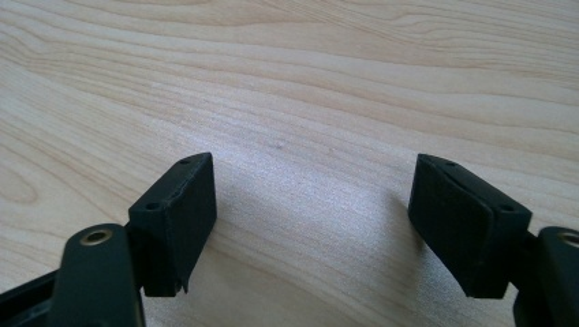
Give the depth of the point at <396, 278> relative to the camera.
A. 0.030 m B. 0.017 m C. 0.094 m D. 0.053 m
C. 0.094 m
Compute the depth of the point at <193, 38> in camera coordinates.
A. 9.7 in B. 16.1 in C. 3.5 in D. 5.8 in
D. 5.8 in
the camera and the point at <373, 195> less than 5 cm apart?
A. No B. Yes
A. No
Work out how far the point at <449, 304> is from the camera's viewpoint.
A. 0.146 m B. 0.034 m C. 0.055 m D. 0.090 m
D. 0.090 m
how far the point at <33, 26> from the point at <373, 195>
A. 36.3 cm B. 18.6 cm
B. 18.6 cm
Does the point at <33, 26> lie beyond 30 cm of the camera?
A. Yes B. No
B. No
